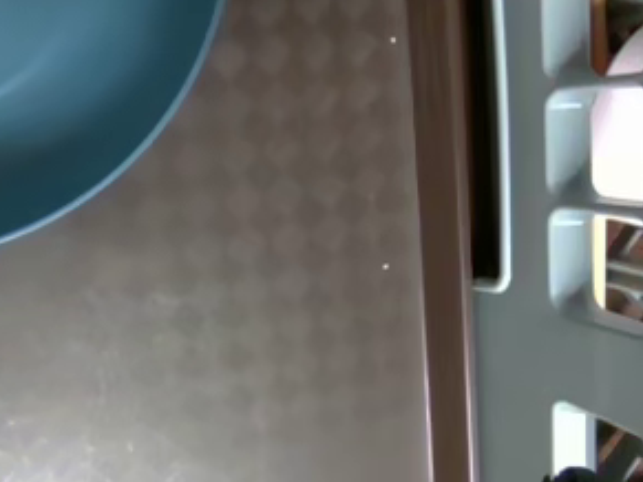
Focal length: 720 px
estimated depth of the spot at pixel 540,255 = 26.8 cm
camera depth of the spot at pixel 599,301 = 25.6 cm
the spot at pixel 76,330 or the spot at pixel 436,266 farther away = the spot at pixel 436,266
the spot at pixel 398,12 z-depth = 28.8 cm
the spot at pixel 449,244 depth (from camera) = 30.1 cm
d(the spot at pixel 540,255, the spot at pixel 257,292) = 10.5 cm
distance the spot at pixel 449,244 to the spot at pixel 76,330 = 15.2 cm
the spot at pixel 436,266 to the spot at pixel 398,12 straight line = 10.3 cm
